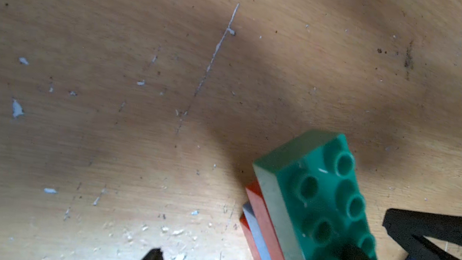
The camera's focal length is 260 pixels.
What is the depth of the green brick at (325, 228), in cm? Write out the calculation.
Physical size ≈ 3.2 cm
Opposite edges: (280, 244), (365, 215)
Size in the image = √((365 − 280)² + (244 − 215)²) = 90 px
Distance from the camera = focal length × physical size / size in the image = 260 × 3.2 / 90 = 9.2 cm
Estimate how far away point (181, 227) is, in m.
0.15
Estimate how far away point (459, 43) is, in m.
0.26
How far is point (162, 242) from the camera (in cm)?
14.2
